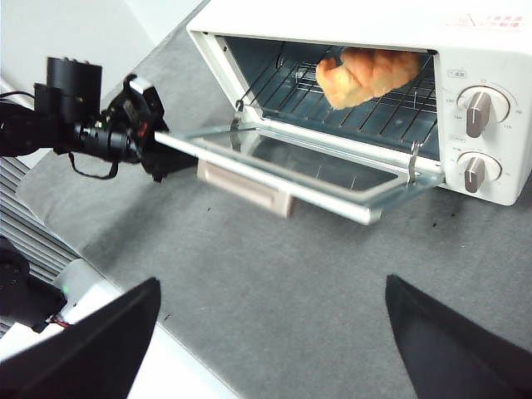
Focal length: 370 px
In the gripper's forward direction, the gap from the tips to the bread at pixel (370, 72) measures 27 cm.
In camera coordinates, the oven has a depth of 32 cm.
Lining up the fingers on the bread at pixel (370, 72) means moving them 9 cm right and 5 cm up.
